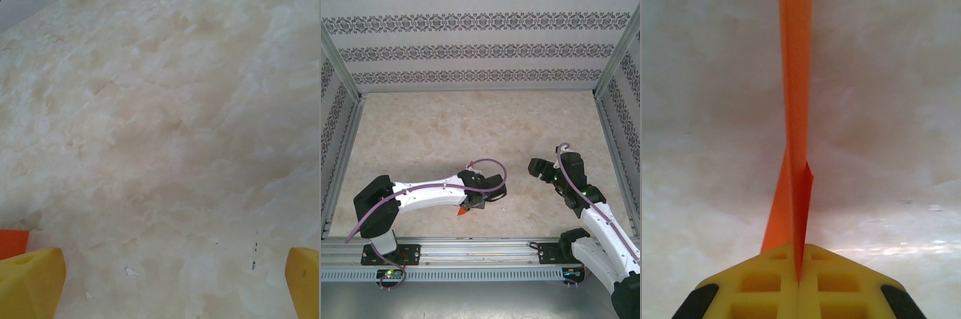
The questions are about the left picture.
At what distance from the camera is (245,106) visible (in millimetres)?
249

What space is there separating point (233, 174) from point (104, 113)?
0.617ft

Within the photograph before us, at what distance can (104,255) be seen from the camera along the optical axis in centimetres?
26.6

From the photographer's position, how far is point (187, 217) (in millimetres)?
238

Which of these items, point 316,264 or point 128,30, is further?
point 128,30

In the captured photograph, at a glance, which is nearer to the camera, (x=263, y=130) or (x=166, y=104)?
(x=263, y=130)

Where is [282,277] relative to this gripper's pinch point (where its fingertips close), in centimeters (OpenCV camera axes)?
(8.5, 5.1, 9.4)

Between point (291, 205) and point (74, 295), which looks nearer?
point (291, 205)

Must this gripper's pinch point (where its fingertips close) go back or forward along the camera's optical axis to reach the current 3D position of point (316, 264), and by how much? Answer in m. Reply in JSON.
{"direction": "back", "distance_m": 0.020}

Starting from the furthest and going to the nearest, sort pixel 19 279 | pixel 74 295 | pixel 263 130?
pixel 74 295
pixel 263 130
pixel 19 279

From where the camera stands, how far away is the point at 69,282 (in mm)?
275

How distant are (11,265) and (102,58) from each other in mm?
354

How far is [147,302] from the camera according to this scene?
0.228m

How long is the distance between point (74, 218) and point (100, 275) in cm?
7.4

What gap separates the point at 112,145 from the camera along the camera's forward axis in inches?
12.37

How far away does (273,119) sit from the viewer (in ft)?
0.758

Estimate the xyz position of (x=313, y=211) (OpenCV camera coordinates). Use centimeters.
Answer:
(11.7, 4.0, 19.2)

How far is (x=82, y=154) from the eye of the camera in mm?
333

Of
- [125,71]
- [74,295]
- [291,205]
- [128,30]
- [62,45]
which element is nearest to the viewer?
[291,205]

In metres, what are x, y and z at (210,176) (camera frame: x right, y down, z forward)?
(0.048, 0.016, 0.241)

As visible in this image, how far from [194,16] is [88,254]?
305mm

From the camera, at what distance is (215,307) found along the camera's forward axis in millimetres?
201

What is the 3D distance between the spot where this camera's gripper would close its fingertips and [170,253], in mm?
149

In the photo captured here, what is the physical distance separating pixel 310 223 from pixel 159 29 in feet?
0.964

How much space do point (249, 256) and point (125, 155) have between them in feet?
0.548

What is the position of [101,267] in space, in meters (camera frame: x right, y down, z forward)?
(-0.057, 0.108, 0.263)

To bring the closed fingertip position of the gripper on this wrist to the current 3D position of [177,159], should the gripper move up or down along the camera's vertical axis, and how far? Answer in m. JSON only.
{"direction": "up", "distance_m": 0.037}
